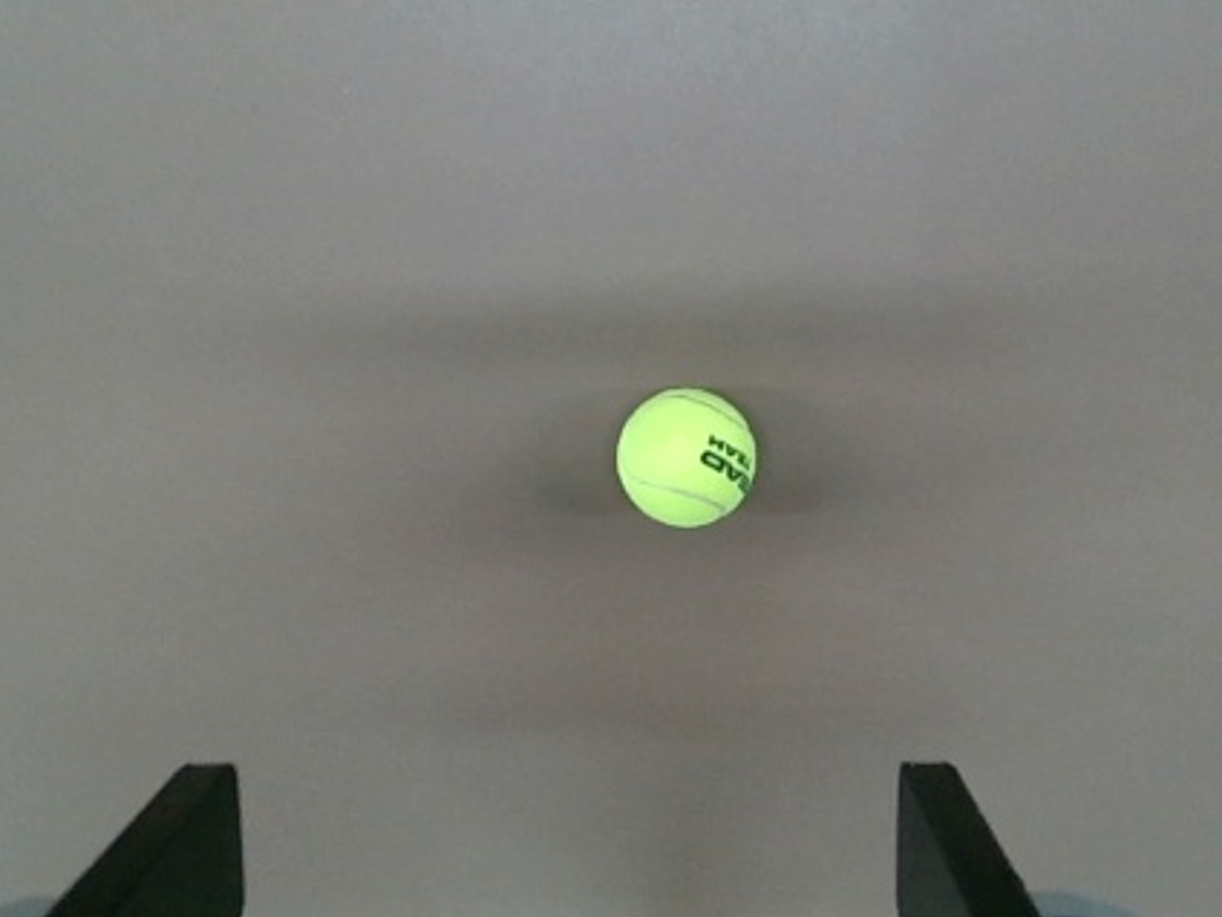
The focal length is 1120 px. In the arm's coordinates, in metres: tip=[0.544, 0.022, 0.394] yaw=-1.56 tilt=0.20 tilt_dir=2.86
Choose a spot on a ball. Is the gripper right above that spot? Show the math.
Ball: at (687, 457)
Where the gripper would land: (663, 284)
Error right in the image ≈ 0.010 m
Error up in the image ≈ -0.062 m
Image right, in the arm's axes = (cos(yaw), sin(yaw)) = (cos(-1.56), sin(-1.56)) = (0.011, -1.000)
Image up, in the arm's axes = (-sin(yaw), cos(yaw)) = (1.000, 0.011)
Move = error right × image right + error up × image up = 0.010 × (0.011, -1.000) + (-0.062) × (1.000, 0.011) = (-0.062, -0.011) m
New position = tip + move = (0.544, 0.022) + (-0.062, -0.011) = (0.482, 0.011) m
Length of the move = √((-0.062)² + (-0.011)²) = 0.063 m
Lined up (within 0.02 m)? 0.063 ≥ 0.02, so no
